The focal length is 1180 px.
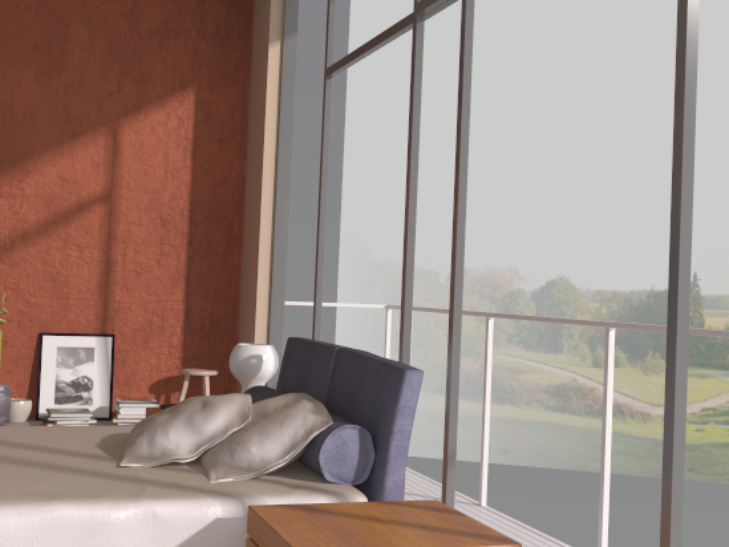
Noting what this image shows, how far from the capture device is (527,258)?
2432cm

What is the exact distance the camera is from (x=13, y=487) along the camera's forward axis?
3525mm

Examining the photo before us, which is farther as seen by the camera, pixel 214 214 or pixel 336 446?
pixel 214 214

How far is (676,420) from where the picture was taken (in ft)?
9.55

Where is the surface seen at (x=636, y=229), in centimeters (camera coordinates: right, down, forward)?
(550, -90, 2342)

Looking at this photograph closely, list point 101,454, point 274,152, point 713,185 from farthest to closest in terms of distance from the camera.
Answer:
point 713,185 > point 274,152 > point 101,454

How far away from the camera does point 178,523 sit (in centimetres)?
340

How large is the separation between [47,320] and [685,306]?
5670 millimetres

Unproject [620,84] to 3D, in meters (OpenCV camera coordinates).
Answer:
(5.23, -3.87, 23.64)

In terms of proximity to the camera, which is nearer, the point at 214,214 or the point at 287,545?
the point at 287,545

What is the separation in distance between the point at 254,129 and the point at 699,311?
54.9ft

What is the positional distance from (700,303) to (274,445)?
20.3 meters

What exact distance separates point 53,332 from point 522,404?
17412 millimetres

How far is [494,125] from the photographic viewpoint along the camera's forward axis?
81.0 feet

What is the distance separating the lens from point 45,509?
3308 mm

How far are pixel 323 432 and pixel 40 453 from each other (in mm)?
1083

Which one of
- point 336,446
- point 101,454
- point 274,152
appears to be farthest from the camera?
point 274,152

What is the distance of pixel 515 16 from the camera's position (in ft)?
80.6

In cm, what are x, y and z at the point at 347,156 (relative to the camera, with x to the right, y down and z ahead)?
(-37, -259, 2603)

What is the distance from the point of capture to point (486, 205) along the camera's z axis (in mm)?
24715

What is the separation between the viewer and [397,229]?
25503mm

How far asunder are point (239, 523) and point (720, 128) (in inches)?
829

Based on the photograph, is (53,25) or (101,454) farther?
(53,25)
